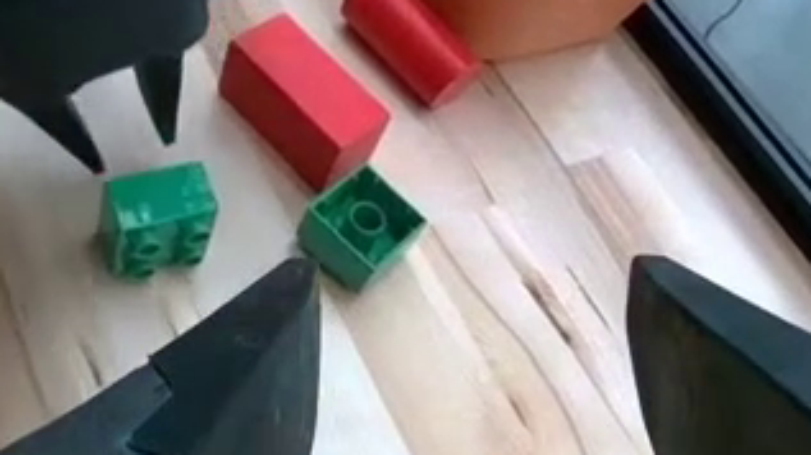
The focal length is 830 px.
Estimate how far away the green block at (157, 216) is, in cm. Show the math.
Actual size ≈ 3.2 cm
Edges: (148, 171), (167, 264)
Size in the image = √((167 − 148)² + (264 − 171)²) = 95 px
Depth = focal length × actual size ÷ size in the image = 830 × 3.2 ÷ 95 = 28.0 cm
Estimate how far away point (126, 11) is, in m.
0.174
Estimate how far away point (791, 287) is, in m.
0.372
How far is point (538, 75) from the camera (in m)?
0.399
